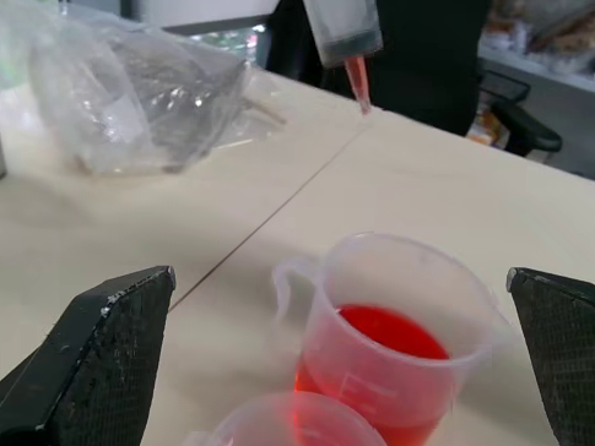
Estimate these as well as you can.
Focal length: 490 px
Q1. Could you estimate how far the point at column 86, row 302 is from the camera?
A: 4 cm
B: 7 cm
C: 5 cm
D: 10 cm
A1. B: 7 cm

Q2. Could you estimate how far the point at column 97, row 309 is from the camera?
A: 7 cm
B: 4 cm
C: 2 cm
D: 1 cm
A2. A: 7 cm

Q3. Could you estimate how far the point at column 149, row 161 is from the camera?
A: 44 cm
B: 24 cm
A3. A: 44 cm

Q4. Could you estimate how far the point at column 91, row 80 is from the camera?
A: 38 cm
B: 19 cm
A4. A: 38 cm

